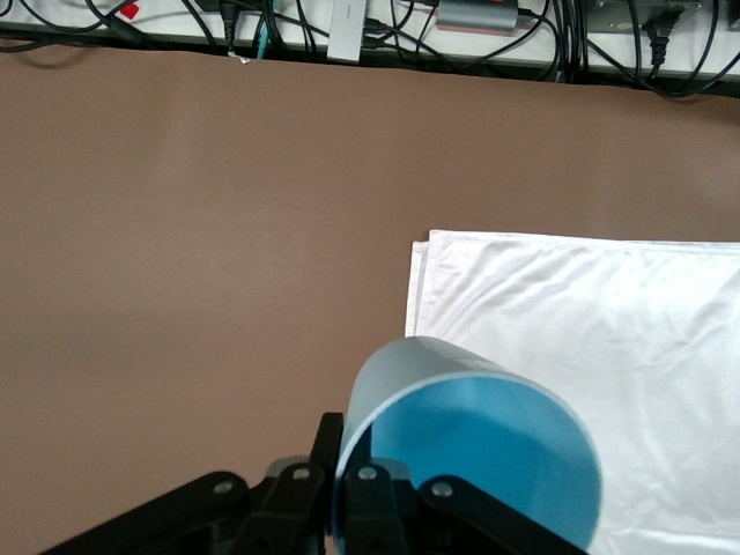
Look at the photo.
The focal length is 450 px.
Please report the distance between the lens and the blue cup seen at column 474, row 450. (in inches) Answer in a sentence.
The range from the camera to the blue cup seen at column 474, row 450 is 7.7 inches.

What is the depth value of the point at column 489, row 187 (inches)? Answer in a sentence.
Along the camera's viewing axis, the point at column 489, row 187 is 21.1 inches out.

How far is the point at column 565, row 435 from me, looking through this camera (inches)? Answer in a sentence.
Looking through the camera, the point at column 565, row 435 is about 6.0 inches away.

Let me know the depth of the point at column 134, row 52. (in inches) Answer in a sentence.
The point at column 134, row 52 appears at a camera distance of 21.0 inches.

Judging from the image, how far is the point at column 489, row 187 from the blue cup seen at column 474, row 450 (inches)? Answer in a sentence.
The 3D distance between the point at column 489, row 187 and the blue cup seen at column 474, row 450 comes to 15.7 inches.

depth of the point at column 565, row 176
(in inches) Answer in a sentence.
In this image, the depth of the point at column 565, row 176 is roughly 21.1 inches.

How far away does the point at column 482, row 308 sit from the point where this was shot (inches)? Answer in a sentence.
From the lens, the point at column 482, row 308 is about 20.8 inches away.

